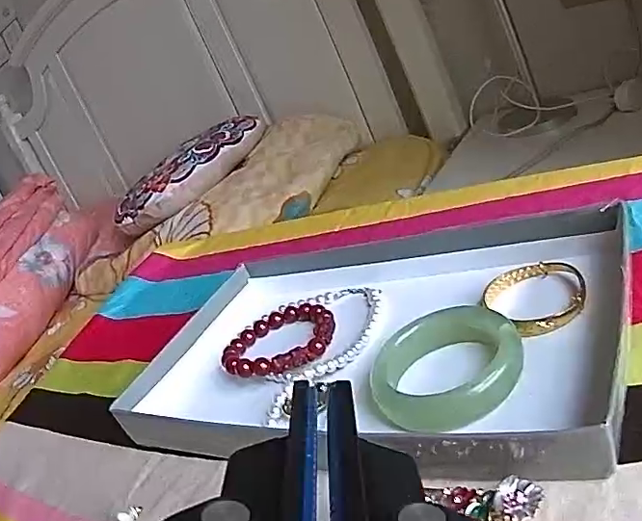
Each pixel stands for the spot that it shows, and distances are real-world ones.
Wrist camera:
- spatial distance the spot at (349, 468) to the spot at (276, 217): 955 millimetres
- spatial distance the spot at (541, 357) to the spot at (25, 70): 1991 millimetres
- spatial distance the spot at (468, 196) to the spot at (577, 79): 706 millimetres
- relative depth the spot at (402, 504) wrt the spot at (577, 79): -930 millimetres
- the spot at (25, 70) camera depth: 1774 millimetres
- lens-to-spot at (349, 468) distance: 93 millimetres
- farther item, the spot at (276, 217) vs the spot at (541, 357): the spot at (276, 217)
